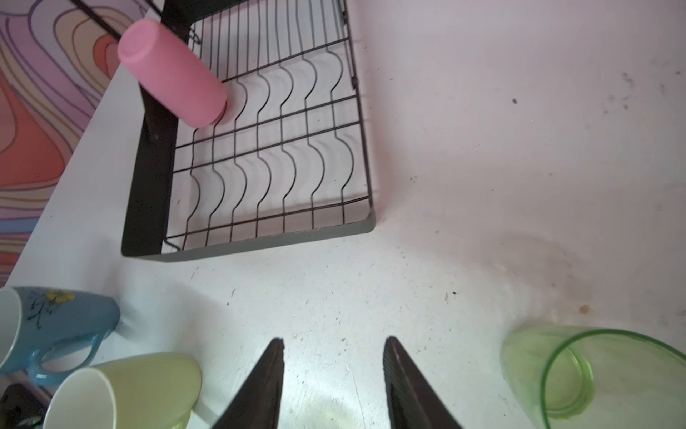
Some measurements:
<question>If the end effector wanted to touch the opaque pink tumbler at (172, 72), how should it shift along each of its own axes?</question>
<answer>17.9 cm to the left, then 10.0 cm up, then 26.2 cm forward</answer>
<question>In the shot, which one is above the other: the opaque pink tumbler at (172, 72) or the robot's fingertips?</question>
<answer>the opaque pink tumbler at (172, 72)</answer>
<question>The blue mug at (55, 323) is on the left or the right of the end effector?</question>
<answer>left</answer>
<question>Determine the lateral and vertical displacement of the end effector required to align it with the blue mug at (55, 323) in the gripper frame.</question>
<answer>30.3 cm to the left, then 13.5 cm down</answer>
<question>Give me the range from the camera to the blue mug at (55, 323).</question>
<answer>26.8 cm</answer>
